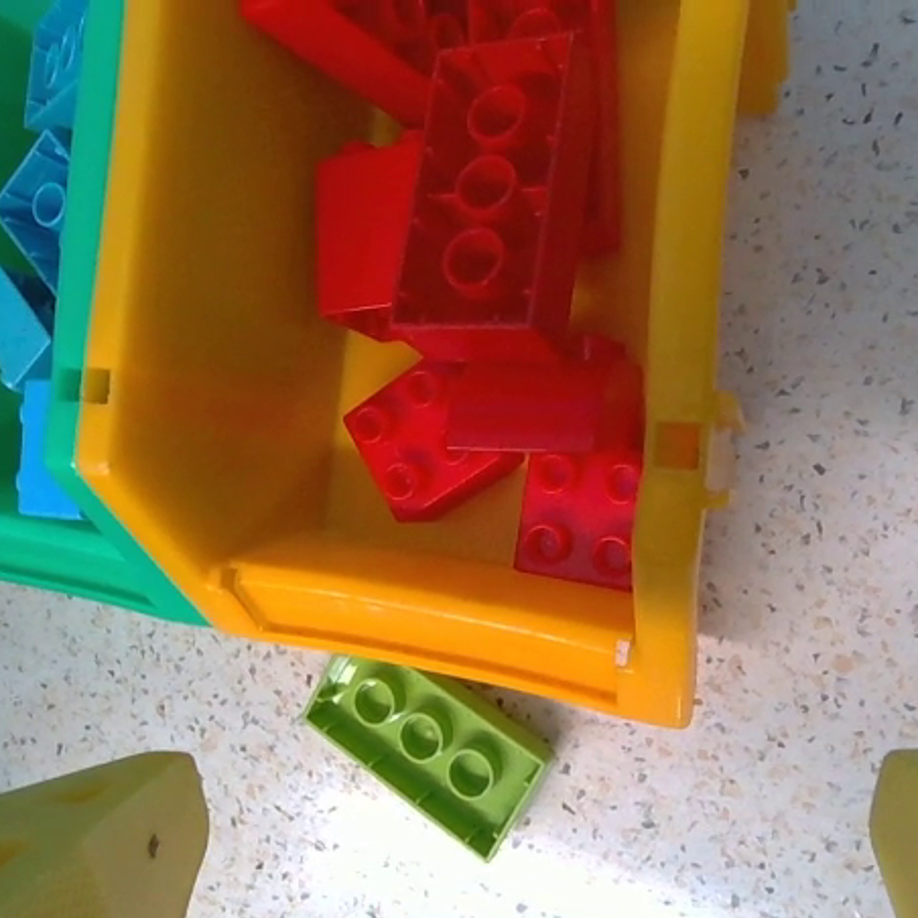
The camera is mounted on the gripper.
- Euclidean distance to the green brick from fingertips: 12 centimeters
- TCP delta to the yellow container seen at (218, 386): left: 7 centimeters, up: 2 centimeters, forward: 10 centimeters
